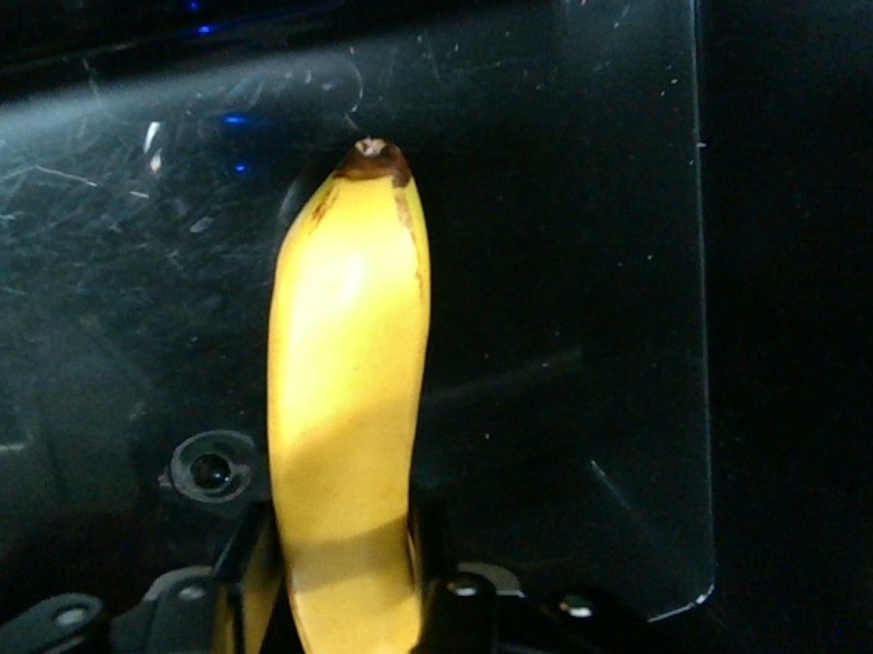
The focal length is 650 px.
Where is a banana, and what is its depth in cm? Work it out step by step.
Position in the image: (351, 302)
Edges: (270, 410), (417, 414)
Size in pixels = √((417 − 270)² + (414 − 410)²) = 147 px
True size ≈ 3.1 cm
Depth = focal length × true size / size in pixels = 650 × 3.1 / 147 = 13.7 cm
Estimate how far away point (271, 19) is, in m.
0.14
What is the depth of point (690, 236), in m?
0.18
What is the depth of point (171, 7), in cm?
13.2
